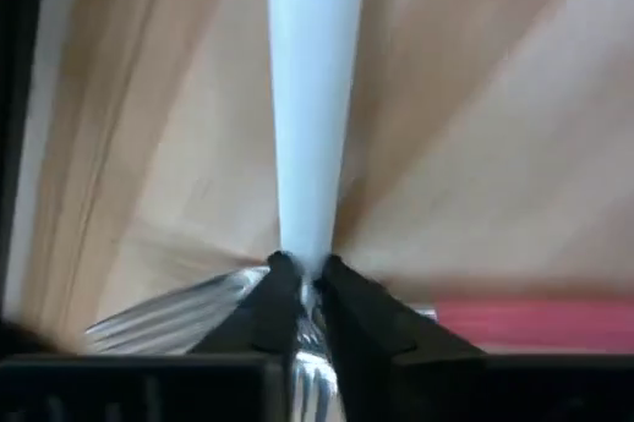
Prompt: What horizontal direction, left or right, takes the pink-handled fork at (544,324) to the white-handled fork at (312,116) in this picture?
Response: left

Prompt: To steer the gripper away from the white-handled fork at (312,116), which vertical direction in the image is correct?
Response: down

Prompt: To head to the pink-handled fork at (544,324), should the white-handled fork at (312,116) move down or up in the image?
Response: down

